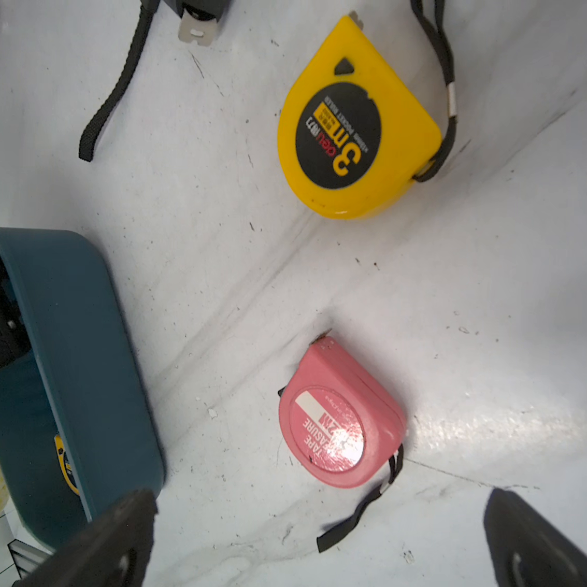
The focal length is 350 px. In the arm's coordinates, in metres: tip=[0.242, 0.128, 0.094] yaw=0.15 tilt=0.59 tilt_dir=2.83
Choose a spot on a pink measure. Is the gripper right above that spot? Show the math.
Pink measure: at (340, 414)
Where the gripper would land: (411, 392)
Offset right in the picture ≈ -0.028 m
Offset up in the picture ≈ -0.009 m
Picture right, in the arm's axes = (cos(yaw), sin(yaw)) = (cos(0.15), sin(0.15)) = (0.989, 0.149)
Picture up, in the arm's axes = (-sin(yaw), cos(yaw)) = (-0.149, 0.989)
Move = offset right × picture right + offset up × picture up = -0.028 × (0.989, 0.149) + (-0.009) × (-0.149, 0.989) = (-0.026, -0.013) m
Target = tip + move = (0.242, 0.128) + (-0.026, -0.013) = (0.216, 0.115) m
Length of the move = √((-0.026)² + (-0.013)²) = 0.029 m
Lined up (within 0.02 m)? 0.029 ≥ 0.02, so no
